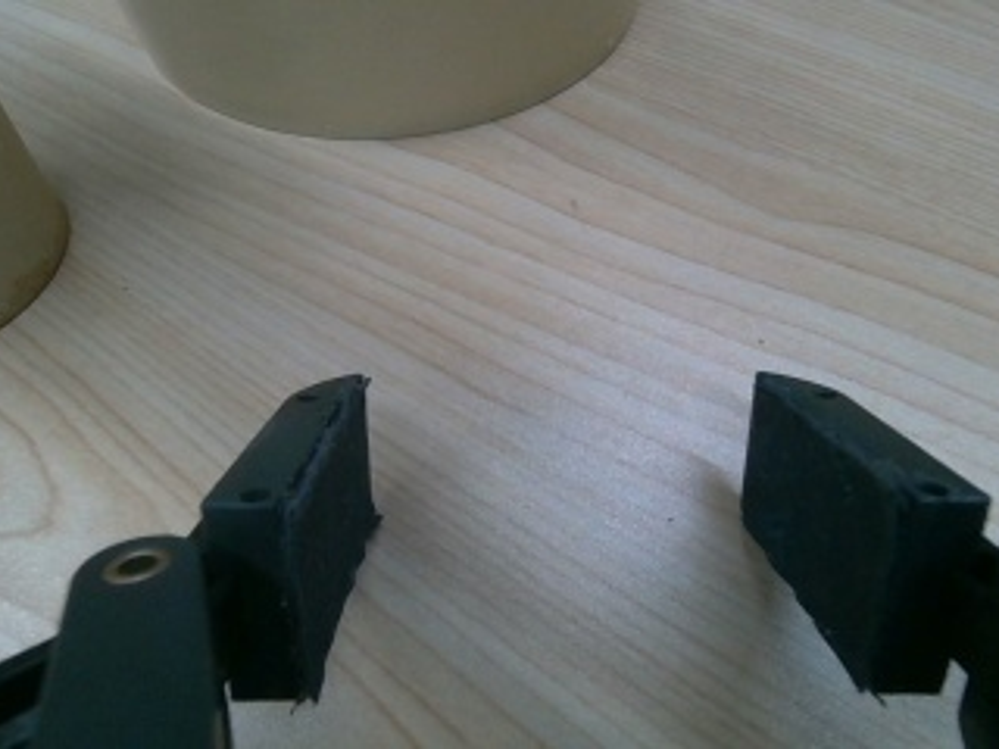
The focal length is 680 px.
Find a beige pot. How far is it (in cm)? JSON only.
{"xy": [335, 70], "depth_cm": 13.6}
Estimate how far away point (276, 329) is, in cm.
12.5
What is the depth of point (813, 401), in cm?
8.0
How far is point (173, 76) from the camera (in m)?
0.158
